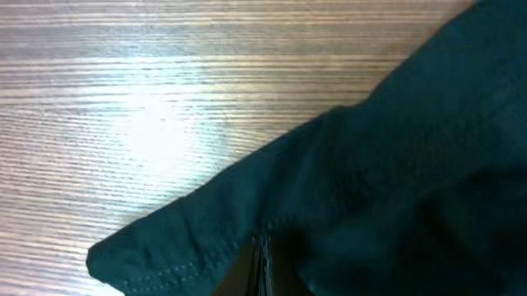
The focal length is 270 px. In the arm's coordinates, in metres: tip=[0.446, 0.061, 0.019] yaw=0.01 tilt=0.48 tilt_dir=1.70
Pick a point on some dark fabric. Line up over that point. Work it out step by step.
Dark fabric: pixel (384, 190)
Going straight down, the gripper lands at: (264, 229)
Error right in the picture ≈ 0.051 m
Error up in the picture ≈ 0.017 m
Picture right, in the arm's axes = (cos(yaw), sin(yaw)) = (cos(0.01), sin(0.01)) = (1.000, 0.010)
Picture up, in the arm's axes = (-sin(yaw), cos(yaw)) = (-0.010, 1.000)
Move = error right × picture right + error up × picture up = 0.051 × (1.000, 0.010) + 0.017 × (-0.010, 1.000) = (0.051, 0.018) m
Goal = tip + move = (0.446, 0.061) + (0.051, 0.018) = (0.497, 0.079) m
Length of the move = √(0.051² + 0.018²) = 0.054 m
Lined up to begin with (within 0.02 m)? 0.054 ≥ 0.02, so no
